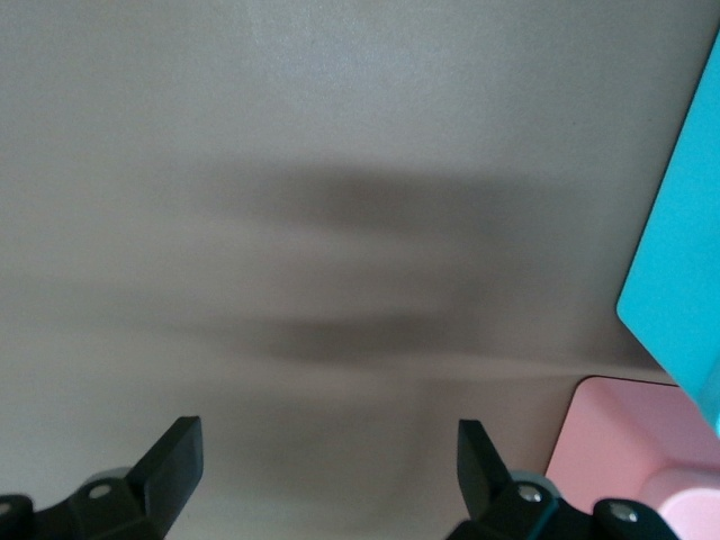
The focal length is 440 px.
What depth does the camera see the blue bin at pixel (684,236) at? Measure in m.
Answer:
0.209
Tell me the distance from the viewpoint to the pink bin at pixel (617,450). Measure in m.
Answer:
0.227
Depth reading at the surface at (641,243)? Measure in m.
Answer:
0.244
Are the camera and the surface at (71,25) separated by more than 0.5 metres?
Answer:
No
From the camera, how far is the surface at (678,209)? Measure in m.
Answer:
0.216
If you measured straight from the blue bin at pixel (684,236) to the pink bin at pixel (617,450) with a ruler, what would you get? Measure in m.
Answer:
0.115
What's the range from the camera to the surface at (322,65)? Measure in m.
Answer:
0.222
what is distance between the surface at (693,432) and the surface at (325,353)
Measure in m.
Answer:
0.204
